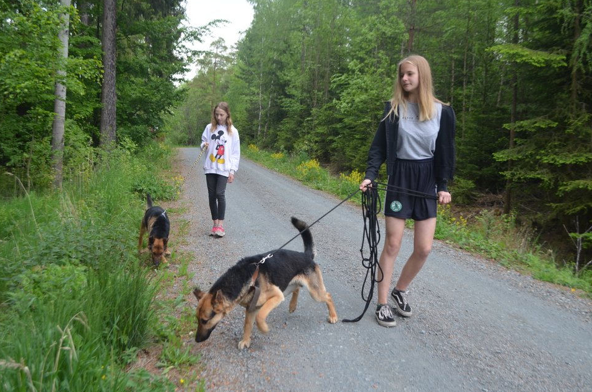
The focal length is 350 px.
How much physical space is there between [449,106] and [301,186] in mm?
10910

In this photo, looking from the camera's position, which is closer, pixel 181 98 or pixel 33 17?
pixel 33 17

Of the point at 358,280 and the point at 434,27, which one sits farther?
the point at 434,27

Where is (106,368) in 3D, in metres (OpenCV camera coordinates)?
(-1.13, 1.04, 2.09)

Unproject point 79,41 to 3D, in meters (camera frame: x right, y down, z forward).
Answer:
(-5.90, -4.22, 9.45)

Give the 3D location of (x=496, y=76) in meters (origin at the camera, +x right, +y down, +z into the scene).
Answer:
(8.21, -4.88, 14.21)

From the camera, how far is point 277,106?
97.4 feet

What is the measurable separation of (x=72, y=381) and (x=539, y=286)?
17.2 feet

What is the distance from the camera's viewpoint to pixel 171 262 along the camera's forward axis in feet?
15.7

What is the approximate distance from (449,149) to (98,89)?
11.8m

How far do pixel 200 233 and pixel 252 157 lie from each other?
22.3 m

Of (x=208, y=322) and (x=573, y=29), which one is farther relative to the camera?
(x=573, y=29)

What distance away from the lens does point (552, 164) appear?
352 inches

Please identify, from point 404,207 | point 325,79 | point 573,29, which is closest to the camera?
point 404,207

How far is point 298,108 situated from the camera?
24.6m

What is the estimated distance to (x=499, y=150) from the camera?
12835mm

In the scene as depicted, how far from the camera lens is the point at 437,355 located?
2.85 meters

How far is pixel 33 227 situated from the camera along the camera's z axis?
4.34 m

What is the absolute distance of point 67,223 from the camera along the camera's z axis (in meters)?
4.35

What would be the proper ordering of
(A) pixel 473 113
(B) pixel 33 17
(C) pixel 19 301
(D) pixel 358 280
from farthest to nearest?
(A) pixel 473 113 > (B) pixel 33 17 > (D) pixel 358 280 > (C) pixel 19 301

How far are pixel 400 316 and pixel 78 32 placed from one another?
1188 centimetres

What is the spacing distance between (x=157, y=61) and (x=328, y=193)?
8.20m

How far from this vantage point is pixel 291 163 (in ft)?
67.8
